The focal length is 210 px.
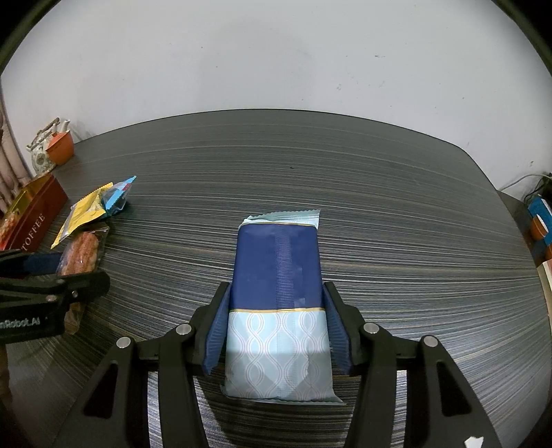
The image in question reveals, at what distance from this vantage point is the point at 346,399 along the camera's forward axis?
0.09 meters

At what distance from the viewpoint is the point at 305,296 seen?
0.322 ft

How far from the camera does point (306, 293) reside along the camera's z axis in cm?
9.9

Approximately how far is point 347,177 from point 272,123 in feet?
0.52

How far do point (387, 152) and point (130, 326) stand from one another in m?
0.33

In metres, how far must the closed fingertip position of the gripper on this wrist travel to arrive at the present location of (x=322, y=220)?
0.07

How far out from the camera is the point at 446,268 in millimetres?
132

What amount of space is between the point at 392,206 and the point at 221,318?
17.3 centimetres

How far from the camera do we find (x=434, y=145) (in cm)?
28.6

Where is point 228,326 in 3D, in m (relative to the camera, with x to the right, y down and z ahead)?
(-0.021, 0.043, 0.092)

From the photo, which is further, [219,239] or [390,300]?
[219,239]

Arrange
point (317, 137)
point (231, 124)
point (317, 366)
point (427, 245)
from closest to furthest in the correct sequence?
point (317, 366)
point (427, 245)
point (317, 137)
point (231, 124)

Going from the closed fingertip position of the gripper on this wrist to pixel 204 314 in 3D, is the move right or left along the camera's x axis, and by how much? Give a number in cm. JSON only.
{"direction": "left", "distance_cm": 3.0}

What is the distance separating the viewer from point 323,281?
131 mm

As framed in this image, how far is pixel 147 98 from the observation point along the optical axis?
0.32 meters

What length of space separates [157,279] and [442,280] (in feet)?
0.71

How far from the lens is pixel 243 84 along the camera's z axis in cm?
30.3

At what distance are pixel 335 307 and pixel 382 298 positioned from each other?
5.6 cm

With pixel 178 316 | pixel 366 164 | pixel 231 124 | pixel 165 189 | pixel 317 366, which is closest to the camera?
pixel 317 366

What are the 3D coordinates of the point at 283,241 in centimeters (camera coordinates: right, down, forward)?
(0.5, 0.4, 11.7)

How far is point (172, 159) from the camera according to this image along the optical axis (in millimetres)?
233

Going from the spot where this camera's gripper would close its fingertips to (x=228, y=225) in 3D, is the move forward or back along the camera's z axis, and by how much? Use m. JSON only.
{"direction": "forward", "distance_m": 0.032}

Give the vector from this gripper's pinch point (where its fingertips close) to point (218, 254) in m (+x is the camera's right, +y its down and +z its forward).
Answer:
(-0.040, -0.022, 0.015)

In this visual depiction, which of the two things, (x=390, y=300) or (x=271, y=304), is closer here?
(x=271, y=304)

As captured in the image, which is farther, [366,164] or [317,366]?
[366,164]

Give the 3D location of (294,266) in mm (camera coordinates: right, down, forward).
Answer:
(10, 17, 108)

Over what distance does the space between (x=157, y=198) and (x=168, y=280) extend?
9.7cm
